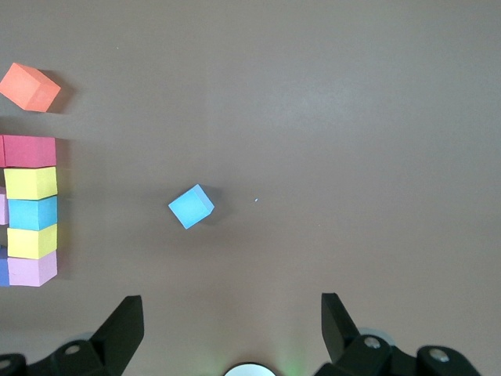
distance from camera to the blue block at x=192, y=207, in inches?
That's 23.1 inches.
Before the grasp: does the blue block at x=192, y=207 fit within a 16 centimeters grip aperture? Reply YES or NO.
YES
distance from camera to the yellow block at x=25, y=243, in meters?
The depth is 0.604 meters.
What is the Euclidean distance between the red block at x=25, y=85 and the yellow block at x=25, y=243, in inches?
~12.1 inches
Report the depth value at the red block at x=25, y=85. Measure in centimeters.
The red block at x=25, y=85 sits about 55.4 centimeters away.
